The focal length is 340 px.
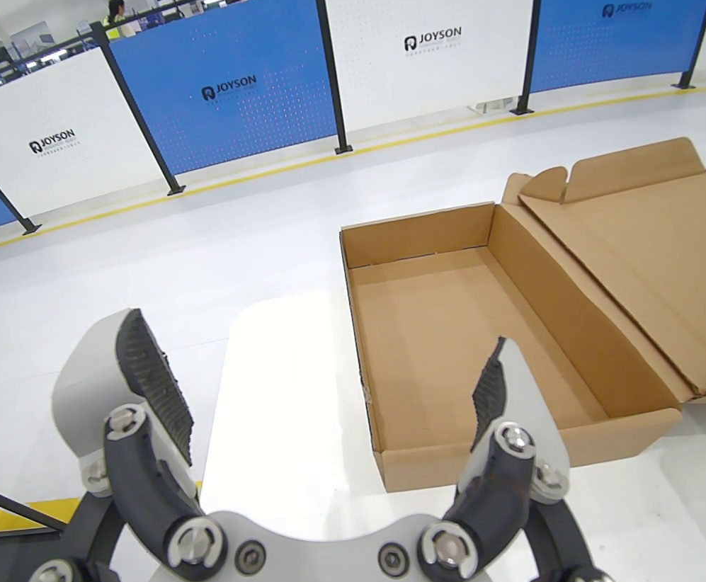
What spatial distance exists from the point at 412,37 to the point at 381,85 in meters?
0.33

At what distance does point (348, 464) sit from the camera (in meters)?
0.29

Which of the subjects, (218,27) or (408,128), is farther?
(408,128)

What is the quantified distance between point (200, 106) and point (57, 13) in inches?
96.87

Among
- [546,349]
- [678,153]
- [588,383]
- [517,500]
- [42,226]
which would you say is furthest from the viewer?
[42,226]

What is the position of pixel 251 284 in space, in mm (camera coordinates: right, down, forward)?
(-498, -31, 1628)

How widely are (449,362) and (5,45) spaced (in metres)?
4.98

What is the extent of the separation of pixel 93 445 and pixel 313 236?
1809 mm

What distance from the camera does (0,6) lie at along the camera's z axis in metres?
2.82

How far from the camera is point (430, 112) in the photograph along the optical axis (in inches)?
104.54

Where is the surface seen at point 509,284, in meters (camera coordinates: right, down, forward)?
(0.194, -0.007, 0.441)

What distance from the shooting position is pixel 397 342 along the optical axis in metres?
0.39

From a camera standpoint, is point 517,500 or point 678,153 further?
point 678,153

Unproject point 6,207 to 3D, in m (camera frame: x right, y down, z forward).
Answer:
(-2.862, -0.722, 2.440)

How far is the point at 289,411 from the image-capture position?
0.34m

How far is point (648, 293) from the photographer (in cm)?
34.2

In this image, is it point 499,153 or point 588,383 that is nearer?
point 588,383

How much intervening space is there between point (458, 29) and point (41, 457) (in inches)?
129.05

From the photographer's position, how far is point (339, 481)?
28.0 centimetres

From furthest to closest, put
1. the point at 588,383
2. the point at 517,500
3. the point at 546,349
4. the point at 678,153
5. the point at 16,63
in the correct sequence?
the point at 16,63
the point at 678,153
the point at 546,349
the point at 588,383
the point at 517,500

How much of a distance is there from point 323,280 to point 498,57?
2.15 m

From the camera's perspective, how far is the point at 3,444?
1.12m

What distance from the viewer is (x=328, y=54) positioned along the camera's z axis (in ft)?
7.50
